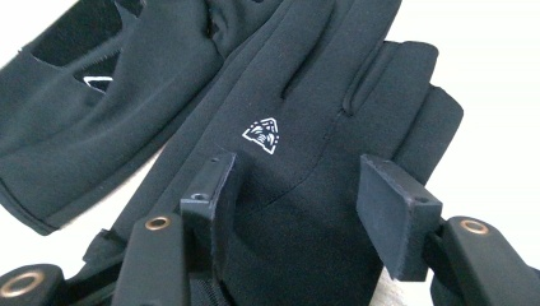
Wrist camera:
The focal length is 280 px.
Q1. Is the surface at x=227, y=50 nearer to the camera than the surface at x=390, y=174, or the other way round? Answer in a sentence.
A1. Weighing the surface at x=390, y=174 against the surface at x=227, y=50 for camera distance, the nearer is the surface at x=390, y=174.

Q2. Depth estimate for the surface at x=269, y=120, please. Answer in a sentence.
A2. Along the camera's viewing axis, the surface at x=269, y=120 is 9.8 cm out.

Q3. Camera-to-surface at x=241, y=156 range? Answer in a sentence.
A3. The camera is separated from the surface at x=241, y=156 by 9.7 cm.

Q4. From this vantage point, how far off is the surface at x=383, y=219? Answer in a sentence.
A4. The distance between the lens and the surface at x=383, y=219 is 7.5 cm.

